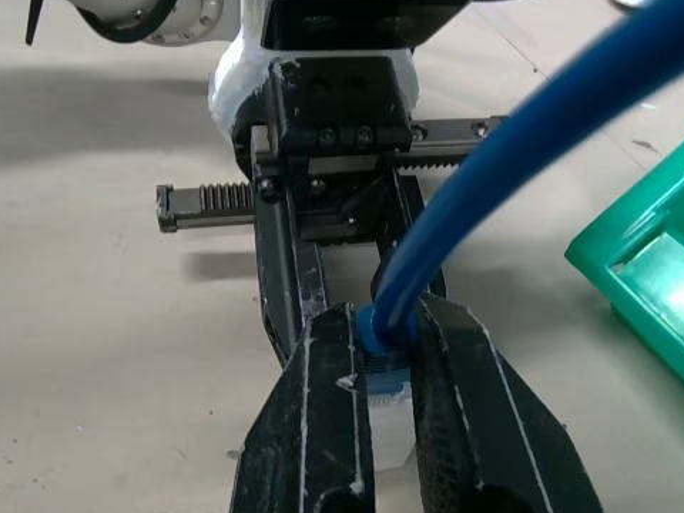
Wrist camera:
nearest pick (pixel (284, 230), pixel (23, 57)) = pixel (284, 230)
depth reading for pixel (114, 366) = 153 millimetres
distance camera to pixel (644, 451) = 155 millimetres
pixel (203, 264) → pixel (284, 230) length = 56 millimetres
